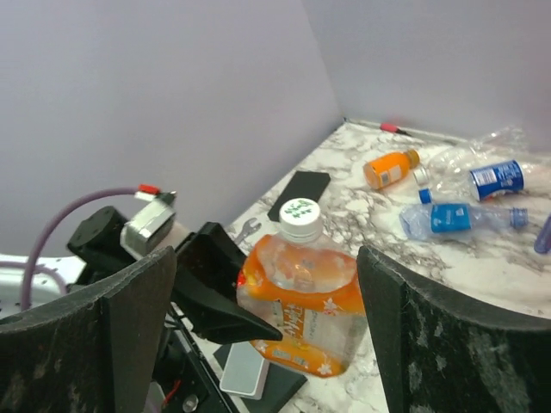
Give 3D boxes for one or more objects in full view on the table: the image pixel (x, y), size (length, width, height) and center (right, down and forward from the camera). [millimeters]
1. clear plastic bottle: [418, 222]; [196, 64, 50]; [329, 31, 593] mm

